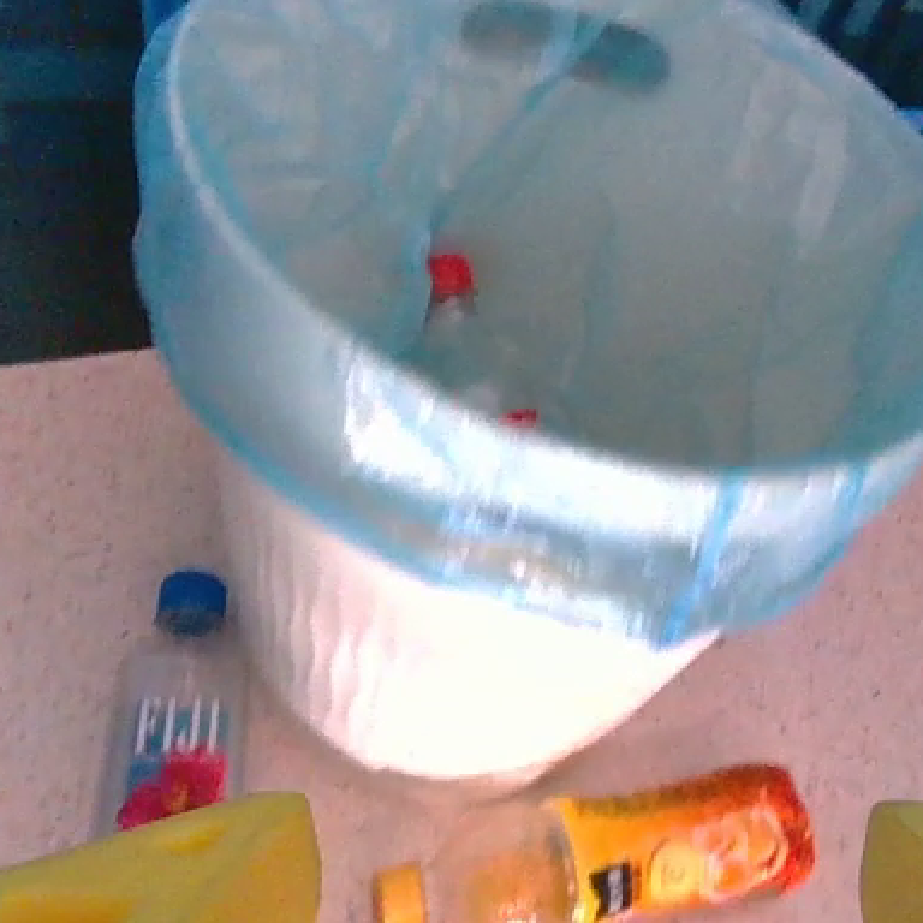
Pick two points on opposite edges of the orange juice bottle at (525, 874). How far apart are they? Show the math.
Physical span ≈ 20.0 cm
Edge pixels: (373, 898), (807, 830)
Span in the image = √((807 - 373)² + (898 - 830)²) = 439 px
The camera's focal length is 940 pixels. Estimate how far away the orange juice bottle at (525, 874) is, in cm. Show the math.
Depth = focal length × physical span / span in the image = 940 × 20.0 / 439 = 42.8 cm
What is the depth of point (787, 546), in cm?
24.0
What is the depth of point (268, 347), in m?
0.218
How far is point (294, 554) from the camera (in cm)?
29.9
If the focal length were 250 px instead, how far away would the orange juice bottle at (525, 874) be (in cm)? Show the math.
Depth = focal length × physical span / span in the image = 250 × 20.0 / 439 = 11.4 cm
